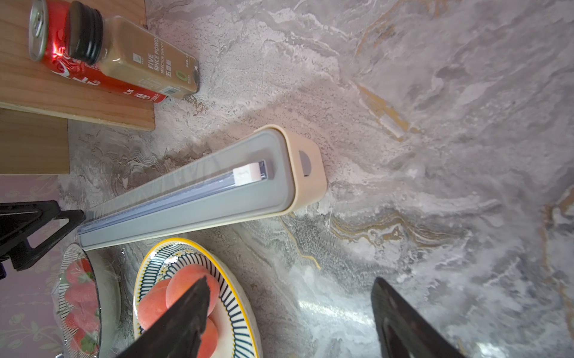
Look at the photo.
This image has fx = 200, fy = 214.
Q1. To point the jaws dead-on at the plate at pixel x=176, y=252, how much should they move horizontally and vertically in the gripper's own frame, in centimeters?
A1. Go 13.4 centimeters left and 9.7 centimeters down.

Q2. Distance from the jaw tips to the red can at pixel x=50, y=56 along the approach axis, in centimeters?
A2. Approx. 14.5 centimeters.

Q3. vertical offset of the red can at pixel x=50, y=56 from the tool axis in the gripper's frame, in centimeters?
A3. It's 9.7 centimeters up.

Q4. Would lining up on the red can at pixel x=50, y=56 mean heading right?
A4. Nope.

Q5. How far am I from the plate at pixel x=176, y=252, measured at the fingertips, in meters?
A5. 0.200 meters away.

